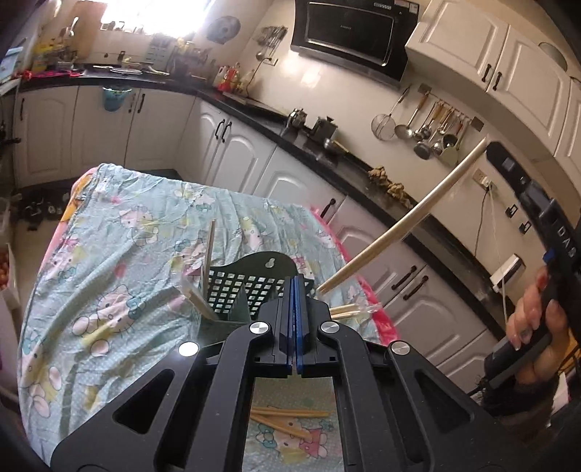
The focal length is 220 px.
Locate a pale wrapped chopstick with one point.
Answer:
[406,217]

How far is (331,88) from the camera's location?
4.131 ft

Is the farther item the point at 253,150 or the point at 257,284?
the point at 253,150

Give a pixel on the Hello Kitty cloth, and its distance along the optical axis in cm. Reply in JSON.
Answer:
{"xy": [120, 254], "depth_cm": 31.2}

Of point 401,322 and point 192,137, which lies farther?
point 192,137

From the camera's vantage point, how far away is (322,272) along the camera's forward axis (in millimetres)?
578

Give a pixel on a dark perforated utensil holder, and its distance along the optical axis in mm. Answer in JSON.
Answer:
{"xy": [251, 286], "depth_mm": 312}

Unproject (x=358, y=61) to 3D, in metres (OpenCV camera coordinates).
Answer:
(0.416, -1.026, 1.021)

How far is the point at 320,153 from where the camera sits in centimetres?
97.2

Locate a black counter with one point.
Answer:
(363, 170)

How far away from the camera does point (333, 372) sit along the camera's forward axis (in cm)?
6.8

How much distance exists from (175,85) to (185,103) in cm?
16.2

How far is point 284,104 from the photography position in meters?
1.477

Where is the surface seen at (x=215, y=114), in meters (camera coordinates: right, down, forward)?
(-0.435, -0.687, 1.134)

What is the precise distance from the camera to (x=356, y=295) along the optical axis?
1.812 ft

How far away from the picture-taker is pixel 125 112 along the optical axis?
903 millimetres

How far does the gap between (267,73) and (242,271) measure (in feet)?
5.968

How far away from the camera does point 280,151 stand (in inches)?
36.64

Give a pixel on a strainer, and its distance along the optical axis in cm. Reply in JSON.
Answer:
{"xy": [383, 127], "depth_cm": 111.0}

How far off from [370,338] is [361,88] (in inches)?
53.64

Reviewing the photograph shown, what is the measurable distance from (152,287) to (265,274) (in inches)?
7.77

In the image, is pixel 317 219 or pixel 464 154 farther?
pixel 464 154
